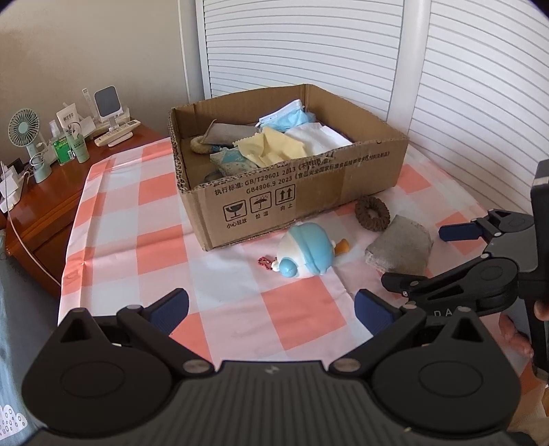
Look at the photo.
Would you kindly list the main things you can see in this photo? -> Box, cloths, small blue-and-white object, grey pouch, brown ring-shaped item, table, fan, black gripper
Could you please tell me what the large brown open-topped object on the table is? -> It is a cardboard box with pieces of cloth inside.
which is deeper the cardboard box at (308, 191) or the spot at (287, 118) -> the spot at (287, 118)
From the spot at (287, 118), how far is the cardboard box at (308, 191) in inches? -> 6.7 inches
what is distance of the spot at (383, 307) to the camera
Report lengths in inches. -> 4.2 inches
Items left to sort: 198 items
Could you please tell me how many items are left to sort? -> 198 items
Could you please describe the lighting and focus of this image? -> Bright, even light; mostly sharp focus
